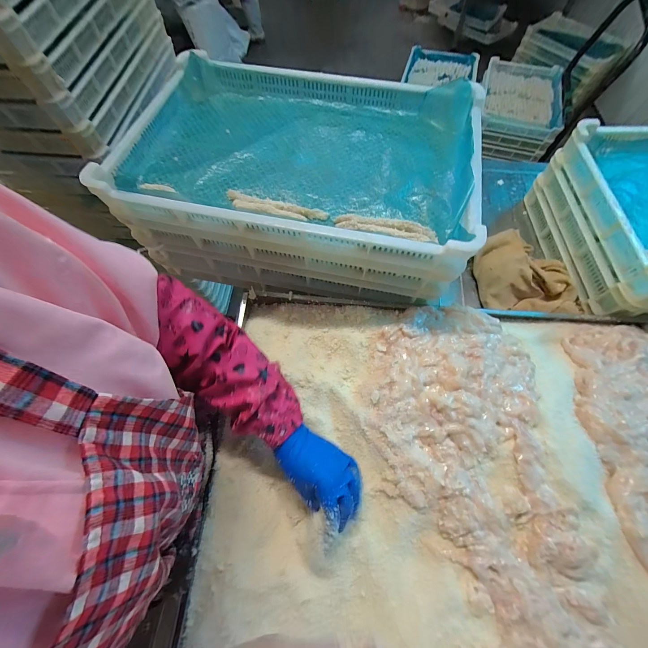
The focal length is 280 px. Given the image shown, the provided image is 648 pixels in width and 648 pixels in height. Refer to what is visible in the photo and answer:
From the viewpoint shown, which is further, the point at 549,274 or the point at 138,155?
the point at 549,274

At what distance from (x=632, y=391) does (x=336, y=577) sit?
48.1 centimetres

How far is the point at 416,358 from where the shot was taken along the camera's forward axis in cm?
43.3

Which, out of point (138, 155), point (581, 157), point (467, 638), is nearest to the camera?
point (467, 638)

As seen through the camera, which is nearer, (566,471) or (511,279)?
(566,471)

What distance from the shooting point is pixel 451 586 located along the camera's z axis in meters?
0.326

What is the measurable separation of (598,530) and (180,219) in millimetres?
700

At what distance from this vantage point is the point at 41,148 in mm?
695

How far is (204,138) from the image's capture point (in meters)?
0.547

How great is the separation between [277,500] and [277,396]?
15.5 cm

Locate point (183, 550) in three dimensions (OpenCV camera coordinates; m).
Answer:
(-0.178, 0.286, 0.352)

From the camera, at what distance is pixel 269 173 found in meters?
0.492

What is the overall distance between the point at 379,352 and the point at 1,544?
0.413m

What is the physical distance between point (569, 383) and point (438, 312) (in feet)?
0.716

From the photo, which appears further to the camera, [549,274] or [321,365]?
[549,274]

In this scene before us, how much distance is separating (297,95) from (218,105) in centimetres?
17.1

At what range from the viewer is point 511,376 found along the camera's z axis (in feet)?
1.352

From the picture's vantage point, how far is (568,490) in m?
0.338

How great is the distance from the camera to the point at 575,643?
29.3cm

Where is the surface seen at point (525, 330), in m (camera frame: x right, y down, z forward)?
(0.356, 0.011, 0.492)

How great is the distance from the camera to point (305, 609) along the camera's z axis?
34.5 centimetres

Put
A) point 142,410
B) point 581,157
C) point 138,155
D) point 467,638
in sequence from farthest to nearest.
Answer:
1. point 581,157
2. point 138,155
3. point 467,638
4. point 142,410

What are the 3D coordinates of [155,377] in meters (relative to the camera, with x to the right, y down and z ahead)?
(-0.144, 0.046, 0.238)
